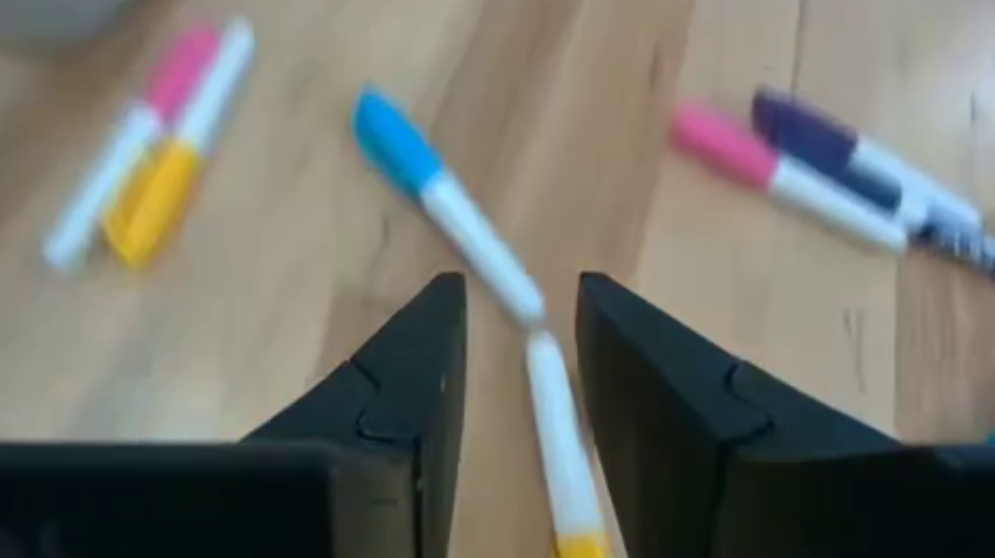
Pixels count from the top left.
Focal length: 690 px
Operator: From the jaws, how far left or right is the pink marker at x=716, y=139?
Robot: 7.7 cm to the right to line up with the pink marker at x=716, y=139.
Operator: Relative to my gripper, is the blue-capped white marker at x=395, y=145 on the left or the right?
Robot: Left for the blue-capped white marker at x=395, y=145.
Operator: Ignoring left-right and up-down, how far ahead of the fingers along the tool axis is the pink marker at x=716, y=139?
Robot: The pink marker at x=716, y=139: 13.2 cm.
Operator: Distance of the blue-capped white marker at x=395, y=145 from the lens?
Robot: Its depth is about 21.5 cm.
